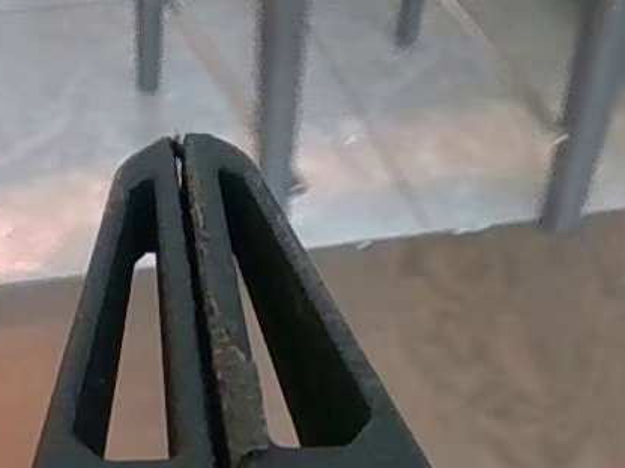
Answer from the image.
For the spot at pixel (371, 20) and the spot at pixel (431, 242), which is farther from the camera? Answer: The spot at pixel (371, 20)
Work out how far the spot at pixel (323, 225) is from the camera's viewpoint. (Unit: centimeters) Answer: 113.6 centimeters
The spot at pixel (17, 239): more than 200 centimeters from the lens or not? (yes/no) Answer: No
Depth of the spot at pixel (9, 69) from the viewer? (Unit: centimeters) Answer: 131.9 centimeters
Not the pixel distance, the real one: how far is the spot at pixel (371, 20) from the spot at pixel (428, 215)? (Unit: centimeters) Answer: 44.7 centimeters
